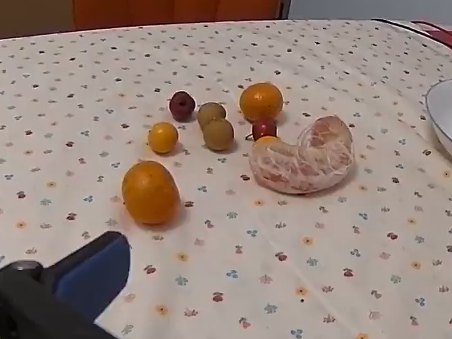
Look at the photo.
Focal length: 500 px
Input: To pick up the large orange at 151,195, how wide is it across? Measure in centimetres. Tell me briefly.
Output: The large orange at 151,195 measures 3.9 cm across.
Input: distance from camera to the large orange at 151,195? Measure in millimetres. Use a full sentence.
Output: From the lens, the large orange at 151,195 is about 318 mm away.
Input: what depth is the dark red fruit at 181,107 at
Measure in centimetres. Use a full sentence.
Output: In camera coordinates, the dark red fruit at 181,107 has a depth of 44.7 cm.
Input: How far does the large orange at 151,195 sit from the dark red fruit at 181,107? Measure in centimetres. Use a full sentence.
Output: Measured point to point, the dark red fruit at 181,107 and the large orange at 151,195 are 14.3 cm apart.
